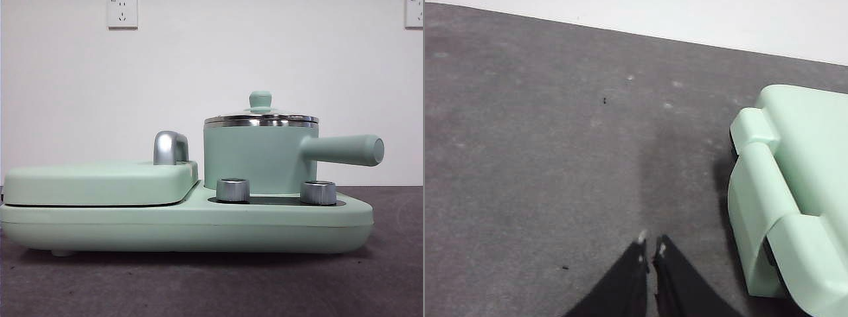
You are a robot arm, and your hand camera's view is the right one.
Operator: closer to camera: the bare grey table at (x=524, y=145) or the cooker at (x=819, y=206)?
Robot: the cooker
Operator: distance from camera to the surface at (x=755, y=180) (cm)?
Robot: ~25.1 cm
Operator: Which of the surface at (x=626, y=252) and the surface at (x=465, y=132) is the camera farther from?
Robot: the surface at (x=465, y=132)
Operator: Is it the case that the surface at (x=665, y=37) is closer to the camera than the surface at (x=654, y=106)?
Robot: no
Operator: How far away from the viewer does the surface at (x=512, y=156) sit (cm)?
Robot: ~34.8 cm
